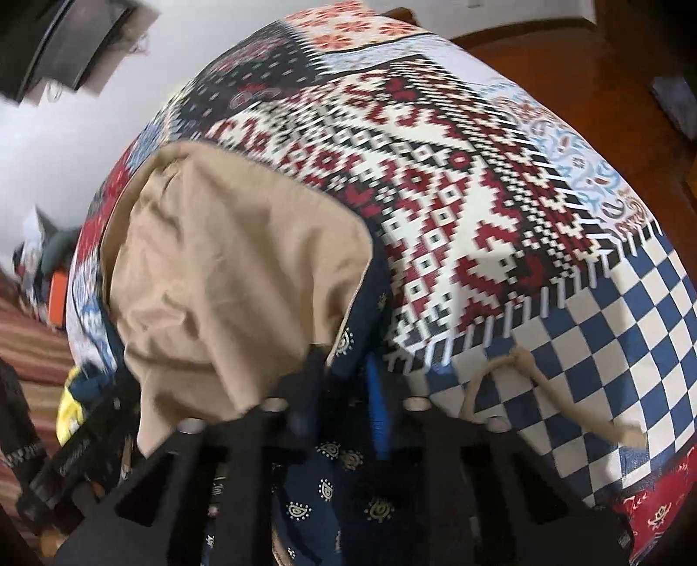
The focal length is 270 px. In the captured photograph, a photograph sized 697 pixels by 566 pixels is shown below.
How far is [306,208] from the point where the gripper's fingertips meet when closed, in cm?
8.1

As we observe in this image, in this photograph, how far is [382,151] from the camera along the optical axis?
0.154 m

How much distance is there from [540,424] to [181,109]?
363 mm

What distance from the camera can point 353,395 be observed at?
0.341 ft

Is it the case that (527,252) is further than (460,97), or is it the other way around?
(460,97)

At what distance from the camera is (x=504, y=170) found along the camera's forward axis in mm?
114

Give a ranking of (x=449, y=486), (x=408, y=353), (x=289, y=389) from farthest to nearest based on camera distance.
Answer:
(x=408, y=353), (x=289, y=389), (x=449, y=486)

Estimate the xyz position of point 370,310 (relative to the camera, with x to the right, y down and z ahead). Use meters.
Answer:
(0.012, 0.009, 0.109)

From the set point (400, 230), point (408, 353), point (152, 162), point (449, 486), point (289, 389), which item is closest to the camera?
point (449, 486)

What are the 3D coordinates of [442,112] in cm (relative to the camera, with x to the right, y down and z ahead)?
(6.9, -11.8, 14.3)

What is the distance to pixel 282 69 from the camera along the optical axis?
0.201 meters

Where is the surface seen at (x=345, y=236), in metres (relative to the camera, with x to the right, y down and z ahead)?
(0.002, -0.025, 0.127)

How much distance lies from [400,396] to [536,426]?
0.187 feet

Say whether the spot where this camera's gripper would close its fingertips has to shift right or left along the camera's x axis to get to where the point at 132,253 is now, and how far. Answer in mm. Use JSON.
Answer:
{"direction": "left", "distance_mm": 168}

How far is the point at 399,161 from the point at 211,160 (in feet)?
0.413

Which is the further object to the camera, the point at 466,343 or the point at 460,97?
the point at 460,97

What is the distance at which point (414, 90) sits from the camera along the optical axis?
6.26 inches

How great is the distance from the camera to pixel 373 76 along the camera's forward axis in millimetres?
178

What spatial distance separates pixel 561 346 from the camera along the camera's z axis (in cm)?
7.4

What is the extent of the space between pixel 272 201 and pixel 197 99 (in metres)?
0.191

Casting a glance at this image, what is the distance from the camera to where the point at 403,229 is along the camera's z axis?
0.135m

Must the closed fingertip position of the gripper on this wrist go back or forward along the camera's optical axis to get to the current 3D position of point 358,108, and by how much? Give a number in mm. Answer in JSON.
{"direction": "forward", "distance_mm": 42}

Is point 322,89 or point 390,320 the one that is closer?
point 390,320

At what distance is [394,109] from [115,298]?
0.263m

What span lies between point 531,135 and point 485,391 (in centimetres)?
14.2

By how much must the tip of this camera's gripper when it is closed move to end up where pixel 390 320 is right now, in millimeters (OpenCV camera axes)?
(22, -21, -6)

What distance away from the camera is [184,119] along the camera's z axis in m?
0.193
